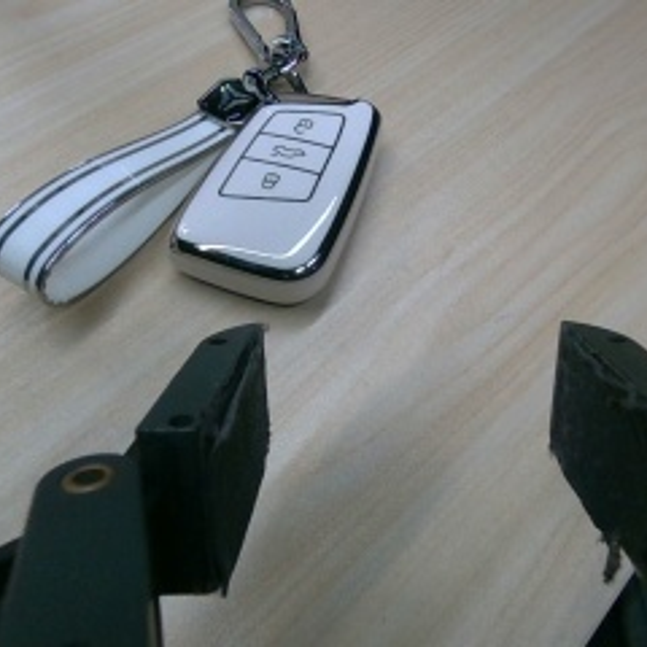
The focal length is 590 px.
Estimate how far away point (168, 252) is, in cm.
14.6
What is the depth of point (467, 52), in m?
0.210
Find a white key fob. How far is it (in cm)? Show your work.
Position in the image: (265, 222)
Edge pixels: (216, 164), (354, 219)
Size in pixels = √((354 − 216)² + (219 − 164)²) = 149 px
Real size ≈ 3.9 cm
Distance from the camera = focal length × real size / size in pixels = 590 × 3.9 / 149 = 15.4 cm
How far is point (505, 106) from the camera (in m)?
0.197
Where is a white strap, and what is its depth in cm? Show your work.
Position in the image: (74, 230)
Edge pixels: (85, 164), (143, 241)
Size in pixels = √((143 − 85)² + (241 − 164)²) = 96 px
Real size ≈ 2.3 cm
Distance from the camera = focal length × real size / size in pixels = 590 × 2.3 / 96 = 14.1 cm
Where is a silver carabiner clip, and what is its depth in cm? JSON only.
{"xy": [281, 55], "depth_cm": 19.1}
